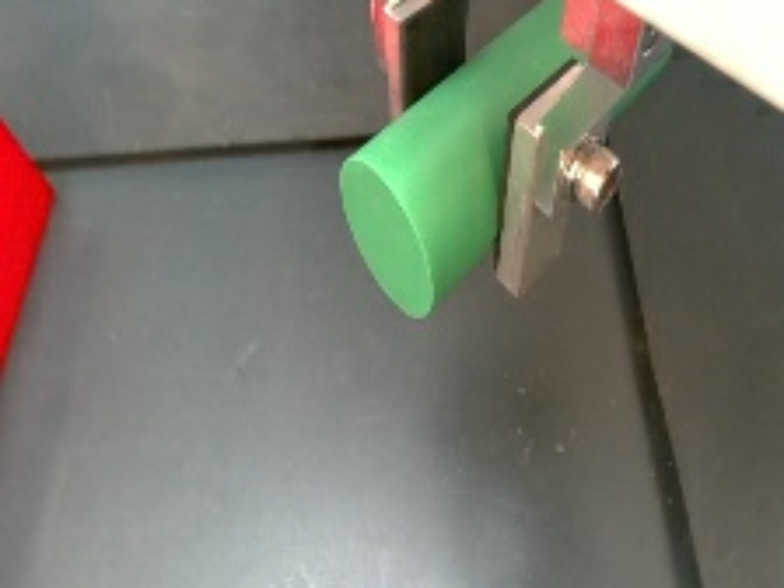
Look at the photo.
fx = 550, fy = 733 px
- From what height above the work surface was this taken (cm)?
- 21.3 cm
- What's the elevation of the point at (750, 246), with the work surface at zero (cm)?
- 4.2 cm
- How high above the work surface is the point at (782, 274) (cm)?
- 4.7 cm
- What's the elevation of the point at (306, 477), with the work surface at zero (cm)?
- 0.0 cm
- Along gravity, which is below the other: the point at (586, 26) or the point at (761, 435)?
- The point at (761, 435)
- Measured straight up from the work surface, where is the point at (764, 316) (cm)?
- 4.0 cm
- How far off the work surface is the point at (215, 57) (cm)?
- 3.2 cm
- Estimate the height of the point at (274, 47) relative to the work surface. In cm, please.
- 3.4 cm
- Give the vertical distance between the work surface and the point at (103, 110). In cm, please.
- 2.0 cm
